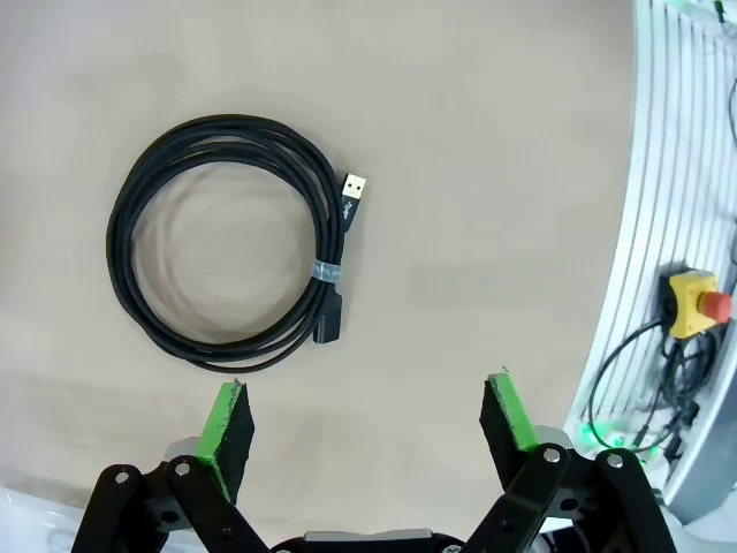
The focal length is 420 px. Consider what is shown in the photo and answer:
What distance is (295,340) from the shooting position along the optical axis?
262mm

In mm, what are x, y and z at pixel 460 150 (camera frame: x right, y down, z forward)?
(57, -82, 246)

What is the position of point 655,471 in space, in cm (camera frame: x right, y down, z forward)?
(42.5, 27.7, 46.6)

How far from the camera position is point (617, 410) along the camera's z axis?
21.08 inches

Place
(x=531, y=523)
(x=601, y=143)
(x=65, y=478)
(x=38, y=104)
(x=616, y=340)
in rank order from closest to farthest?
(x=531, y=523)
(x=38, y=104)
(x=601, y=143)
(x=65, y=478)
(x=616, y=340)

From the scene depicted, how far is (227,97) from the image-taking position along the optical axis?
0.218 m

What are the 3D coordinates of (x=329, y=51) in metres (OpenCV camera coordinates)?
(-0.022, -0.136, 0.218)

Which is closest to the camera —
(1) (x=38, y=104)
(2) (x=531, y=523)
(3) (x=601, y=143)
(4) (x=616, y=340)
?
(2) (x=531, y=523)

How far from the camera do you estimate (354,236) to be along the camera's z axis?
0.254 meters

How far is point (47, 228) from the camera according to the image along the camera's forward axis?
0.730 feet

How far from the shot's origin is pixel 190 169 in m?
0.228

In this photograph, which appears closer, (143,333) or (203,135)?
(203,135)

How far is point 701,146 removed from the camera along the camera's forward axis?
0.426 m

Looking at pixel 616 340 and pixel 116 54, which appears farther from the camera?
pixel 616 340

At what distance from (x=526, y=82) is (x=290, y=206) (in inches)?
6.78

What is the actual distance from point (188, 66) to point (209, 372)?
19.9 cm

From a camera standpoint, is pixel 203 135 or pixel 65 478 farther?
pixel 65 478

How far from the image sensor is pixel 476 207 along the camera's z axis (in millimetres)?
259

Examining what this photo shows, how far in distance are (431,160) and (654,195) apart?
38.1cm

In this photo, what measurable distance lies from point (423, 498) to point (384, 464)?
5.9 cm

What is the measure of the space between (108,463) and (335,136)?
31.5 cm

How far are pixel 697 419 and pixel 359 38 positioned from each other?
2.501ft

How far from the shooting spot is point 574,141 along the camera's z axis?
253 mm
